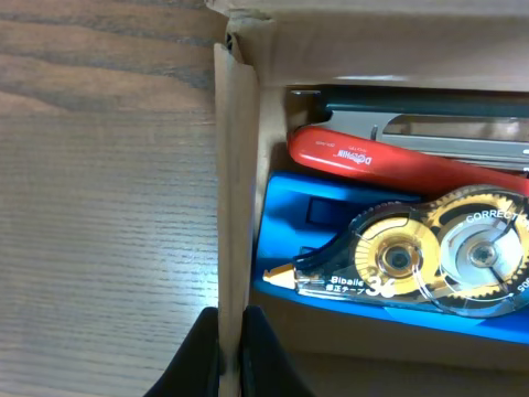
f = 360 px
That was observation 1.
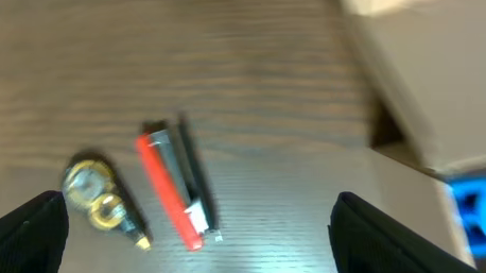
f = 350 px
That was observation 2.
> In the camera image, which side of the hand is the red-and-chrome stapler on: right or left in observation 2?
Left
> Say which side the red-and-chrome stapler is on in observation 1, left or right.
Right
